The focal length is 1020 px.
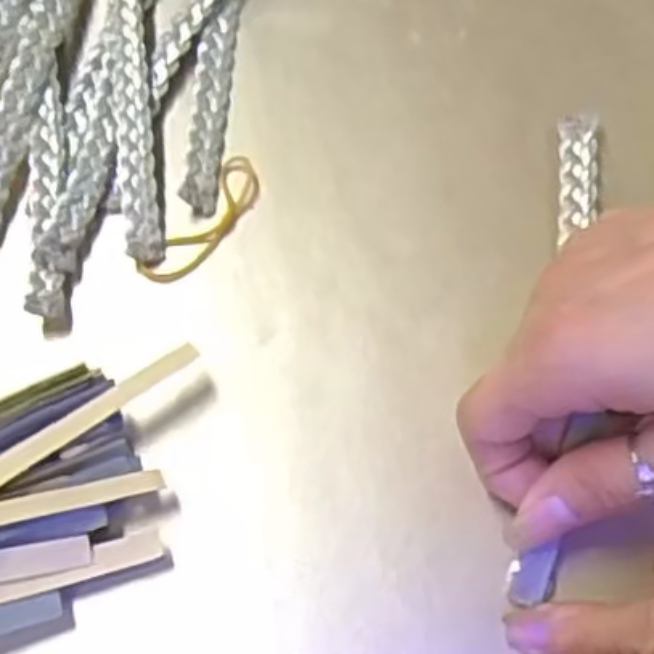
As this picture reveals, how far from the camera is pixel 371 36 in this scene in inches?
15.40

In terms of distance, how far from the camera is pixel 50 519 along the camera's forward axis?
28.3cm

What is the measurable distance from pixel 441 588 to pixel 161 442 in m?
0.10

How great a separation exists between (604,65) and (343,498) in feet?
0.64

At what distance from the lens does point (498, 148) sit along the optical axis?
365 mm

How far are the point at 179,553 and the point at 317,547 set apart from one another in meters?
0.04

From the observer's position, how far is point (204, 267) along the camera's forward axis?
0.34 m

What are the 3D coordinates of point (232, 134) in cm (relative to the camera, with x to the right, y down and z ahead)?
(-3.4, -6.9, 36.5)

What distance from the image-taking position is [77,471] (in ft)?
0.97

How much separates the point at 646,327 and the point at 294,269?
12.8 cm

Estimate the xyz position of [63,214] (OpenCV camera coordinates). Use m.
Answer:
(-0.088, -0.037, 0.339)

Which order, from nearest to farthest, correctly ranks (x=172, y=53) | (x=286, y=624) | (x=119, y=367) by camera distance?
(x=286, y=624) < (x=119, y=367) < (x=172, y=53)

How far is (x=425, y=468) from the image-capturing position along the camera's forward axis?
309 mm

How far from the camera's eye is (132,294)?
0.34 meters

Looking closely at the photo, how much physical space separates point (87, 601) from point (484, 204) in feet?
0.60

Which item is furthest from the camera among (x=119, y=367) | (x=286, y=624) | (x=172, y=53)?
(x=172, y=53)

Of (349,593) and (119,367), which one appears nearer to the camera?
(349,593)

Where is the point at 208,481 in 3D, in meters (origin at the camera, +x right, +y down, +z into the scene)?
(-0.036, 0.047, 0.308)

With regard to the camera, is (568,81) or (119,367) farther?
(568,81)

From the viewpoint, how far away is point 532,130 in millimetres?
369

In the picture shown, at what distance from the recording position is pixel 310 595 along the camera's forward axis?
289 mm

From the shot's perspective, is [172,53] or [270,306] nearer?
[270,306]

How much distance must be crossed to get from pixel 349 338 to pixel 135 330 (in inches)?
2.75
